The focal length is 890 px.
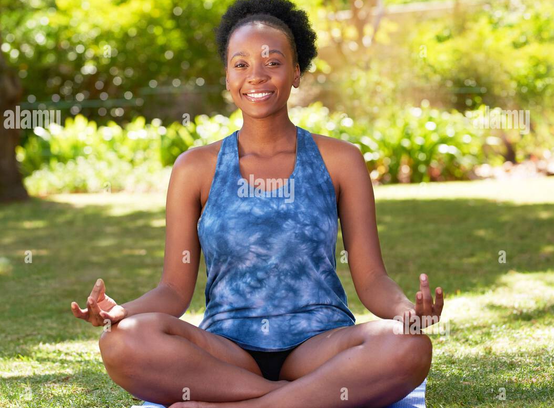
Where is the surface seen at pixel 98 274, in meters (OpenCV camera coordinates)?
(-1.47, 0.58, 7.37)

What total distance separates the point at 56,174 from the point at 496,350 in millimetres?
10065

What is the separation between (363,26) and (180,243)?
1363cm

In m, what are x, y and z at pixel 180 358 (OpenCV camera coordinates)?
(-0.35, 0.57, 3.27)

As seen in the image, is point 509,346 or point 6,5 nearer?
point 509,346

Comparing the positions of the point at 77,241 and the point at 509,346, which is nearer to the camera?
the point at 509,346

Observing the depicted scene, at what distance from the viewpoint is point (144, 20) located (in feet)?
54.2

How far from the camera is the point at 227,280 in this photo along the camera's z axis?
3.63m

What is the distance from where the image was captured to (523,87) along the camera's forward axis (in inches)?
538

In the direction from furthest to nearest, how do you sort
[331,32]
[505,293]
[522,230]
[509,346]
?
[331,32] > [522,230] > [505,293] > [509,346]

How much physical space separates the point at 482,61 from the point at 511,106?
0.81 metres

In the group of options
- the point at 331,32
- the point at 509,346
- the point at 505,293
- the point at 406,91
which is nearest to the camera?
the point at 509,346

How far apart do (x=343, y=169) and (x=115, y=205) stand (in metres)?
8.15

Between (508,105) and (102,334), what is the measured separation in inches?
447

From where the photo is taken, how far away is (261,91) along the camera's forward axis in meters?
3.64

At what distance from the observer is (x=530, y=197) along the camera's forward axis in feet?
35.2

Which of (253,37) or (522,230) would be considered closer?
(253,37)

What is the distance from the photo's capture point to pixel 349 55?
55.8 feet

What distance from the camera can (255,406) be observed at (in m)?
3.29

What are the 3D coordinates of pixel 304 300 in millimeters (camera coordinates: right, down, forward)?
(111, 386, 3592)

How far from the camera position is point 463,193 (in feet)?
37.3

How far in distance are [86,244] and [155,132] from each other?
18.5 ft

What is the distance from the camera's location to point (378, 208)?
34.0 ft
